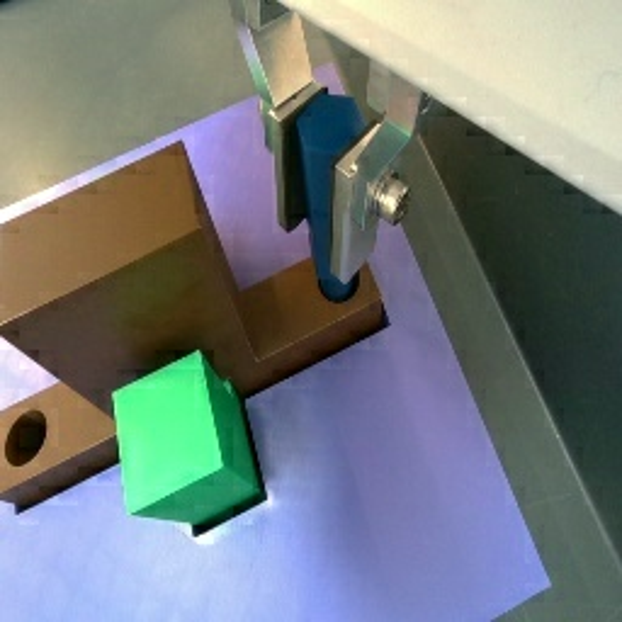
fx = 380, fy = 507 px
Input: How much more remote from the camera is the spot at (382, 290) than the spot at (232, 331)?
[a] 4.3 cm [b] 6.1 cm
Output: a
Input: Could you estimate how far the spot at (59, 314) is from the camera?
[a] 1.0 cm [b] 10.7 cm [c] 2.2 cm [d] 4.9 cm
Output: b
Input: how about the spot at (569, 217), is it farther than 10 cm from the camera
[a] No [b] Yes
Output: b
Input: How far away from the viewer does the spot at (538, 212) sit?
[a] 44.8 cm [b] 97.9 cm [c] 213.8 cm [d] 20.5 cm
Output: d
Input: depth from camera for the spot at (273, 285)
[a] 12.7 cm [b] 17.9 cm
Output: b
